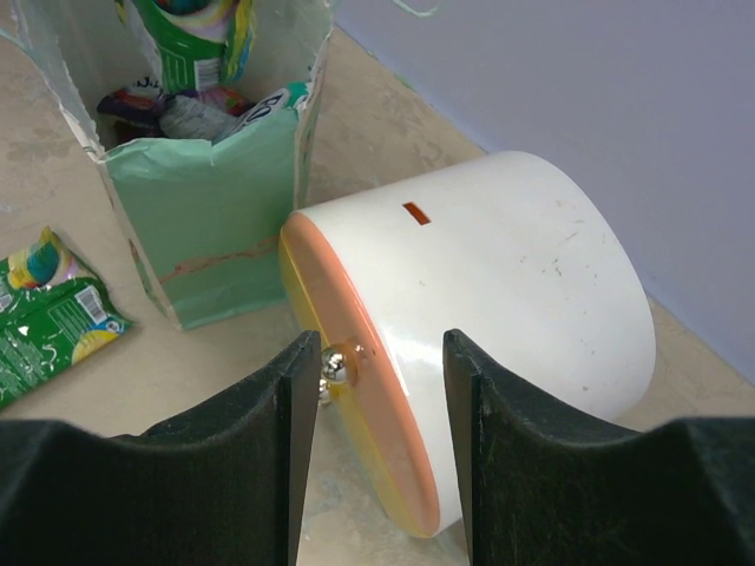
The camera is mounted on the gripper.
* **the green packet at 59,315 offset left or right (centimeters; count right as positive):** -29.5
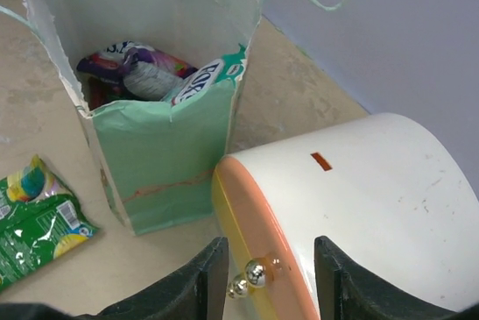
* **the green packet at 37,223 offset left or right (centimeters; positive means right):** -28.6
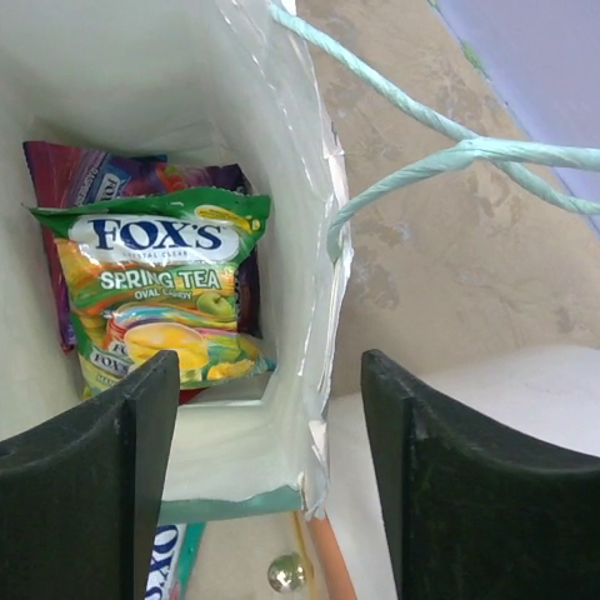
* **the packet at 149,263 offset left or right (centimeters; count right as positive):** -6.9
